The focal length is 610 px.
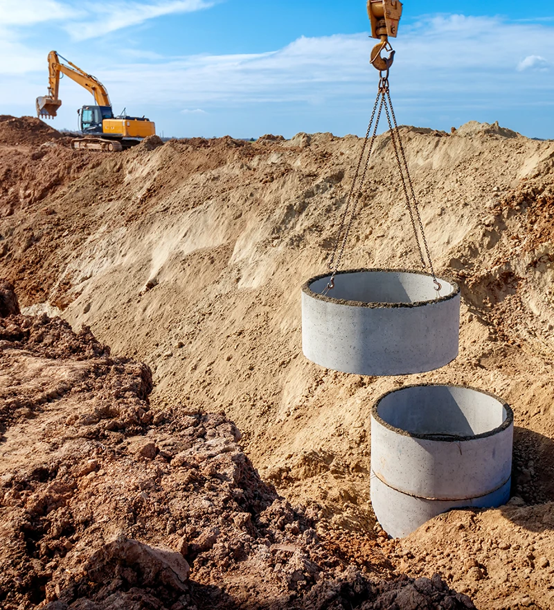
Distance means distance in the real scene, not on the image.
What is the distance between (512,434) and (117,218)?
50.7 feet

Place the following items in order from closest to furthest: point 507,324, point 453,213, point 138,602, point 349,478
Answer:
1. point 138,602
2. point 349,478
3. point 507,324
4. point 453,213

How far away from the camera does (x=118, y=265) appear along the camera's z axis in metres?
18.1

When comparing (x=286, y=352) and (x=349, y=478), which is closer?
(x=349, y=478)

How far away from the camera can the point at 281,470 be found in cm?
910

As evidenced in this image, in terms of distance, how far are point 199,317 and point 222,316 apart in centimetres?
68

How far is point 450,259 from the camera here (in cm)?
1238

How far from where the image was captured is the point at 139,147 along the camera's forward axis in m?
23.8

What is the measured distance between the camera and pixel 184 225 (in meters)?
17.6

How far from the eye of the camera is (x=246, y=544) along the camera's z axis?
4.13 metres

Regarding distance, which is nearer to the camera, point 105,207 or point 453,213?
point 453,213

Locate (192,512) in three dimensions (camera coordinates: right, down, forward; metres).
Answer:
(-0.59, 1.46, 4.32)

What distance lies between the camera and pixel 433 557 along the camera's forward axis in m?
6.88

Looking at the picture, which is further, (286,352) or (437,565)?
(286,352)

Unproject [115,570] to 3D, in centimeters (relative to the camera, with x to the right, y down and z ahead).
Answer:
(-96, 159, 367)

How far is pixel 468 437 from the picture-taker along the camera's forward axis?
7.34 meters

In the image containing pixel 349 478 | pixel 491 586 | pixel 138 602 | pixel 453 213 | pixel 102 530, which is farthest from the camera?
pixel 453 213

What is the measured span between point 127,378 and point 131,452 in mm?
1536

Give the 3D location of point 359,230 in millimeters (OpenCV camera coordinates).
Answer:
(1948, -1768, 14547)

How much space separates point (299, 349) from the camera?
1228 centimetres

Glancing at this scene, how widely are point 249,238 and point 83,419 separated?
425 inches

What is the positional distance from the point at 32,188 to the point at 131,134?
15.5 feet

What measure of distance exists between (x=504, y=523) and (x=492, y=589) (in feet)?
3.82
